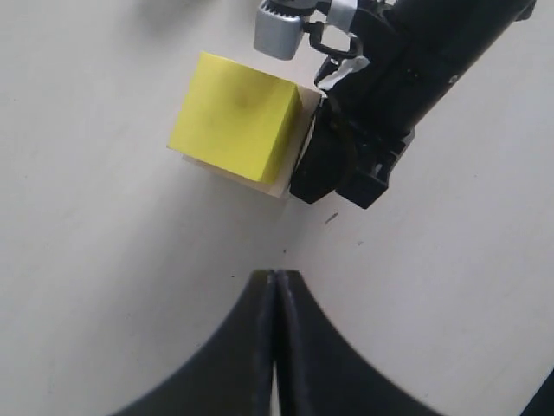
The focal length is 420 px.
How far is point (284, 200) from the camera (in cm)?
38.0
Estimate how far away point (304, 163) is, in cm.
27.2
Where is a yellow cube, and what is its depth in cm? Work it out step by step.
Position in the image: (241, 110)
Edge pixels: (219, 167), (255, 70)
Size in pixels = sqrt((255 - 219)^2 + (167 - 70)^2) = 103 px
Physical size ≈ 5.8 cm
Depth = focal length * physical size / size in pixels = 420 * 5.8 / 103 = 23.7 cm
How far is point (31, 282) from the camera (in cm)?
40.7
